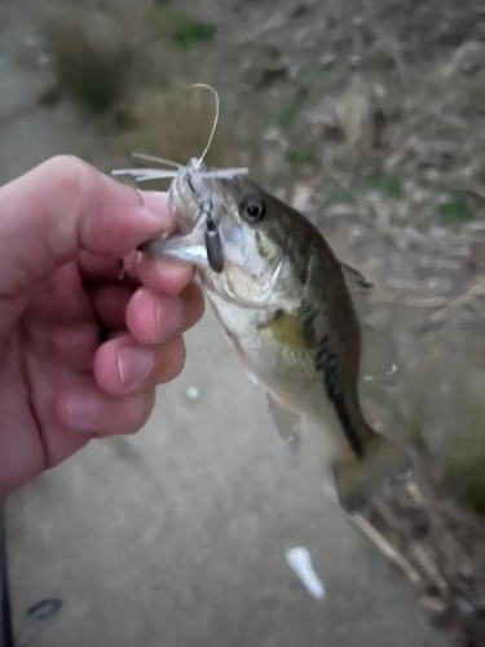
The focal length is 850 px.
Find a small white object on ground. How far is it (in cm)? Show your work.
Pixel: (305, 571)
Endpoints: (291, 549), (322, 598)
Size in the image = √((322 - 291)² + (598 - 549)²) = 58 px
Physical size ≈ 4.5 cm
Distance = focal length × physical size / size in the image = 850 × 4.5 / 58 = 65.9 cm
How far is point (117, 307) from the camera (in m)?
0.49
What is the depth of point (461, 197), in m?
0.75
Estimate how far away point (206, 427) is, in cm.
73.5
